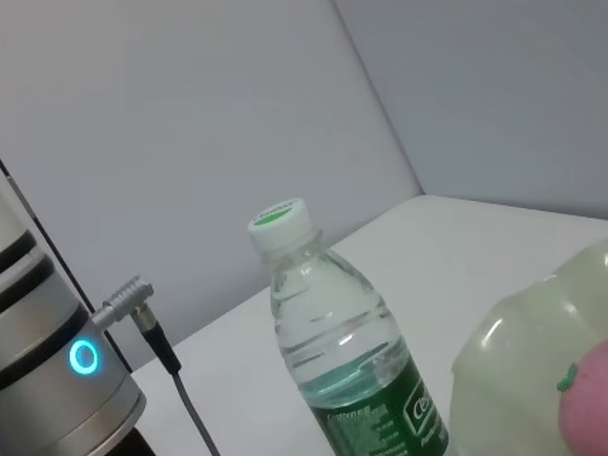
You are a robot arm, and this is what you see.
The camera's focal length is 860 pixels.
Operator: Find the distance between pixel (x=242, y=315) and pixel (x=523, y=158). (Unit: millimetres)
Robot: The distance from pixel (x=242, y=315) to pixel (x=523, y=158) is 300 mm.
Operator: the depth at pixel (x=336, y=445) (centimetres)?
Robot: The camera sees pixel (x=336, y=445) at a depth of 44.1 cm.
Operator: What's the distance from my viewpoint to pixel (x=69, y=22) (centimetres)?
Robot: In this image, the depth of pixel (x=69, y=22) is roughly 78.8 cm.
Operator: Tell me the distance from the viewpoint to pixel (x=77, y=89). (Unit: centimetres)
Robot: The camera sees pixel (x=77, y=89) at a depth of 80.0 cm.
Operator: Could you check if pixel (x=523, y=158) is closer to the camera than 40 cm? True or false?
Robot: false
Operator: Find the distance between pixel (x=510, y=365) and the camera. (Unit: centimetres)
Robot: Pixel (x=510, y=365) appears at a camera distance of 48.4 cm.
